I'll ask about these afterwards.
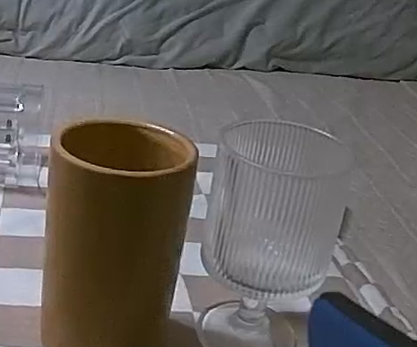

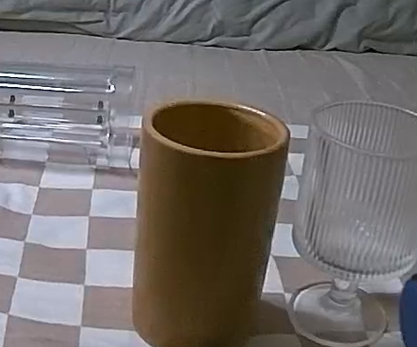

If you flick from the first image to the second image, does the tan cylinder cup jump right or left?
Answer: right
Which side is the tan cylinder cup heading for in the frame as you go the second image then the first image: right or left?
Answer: left
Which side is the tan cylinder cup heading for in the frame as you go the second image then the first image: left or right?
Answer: left
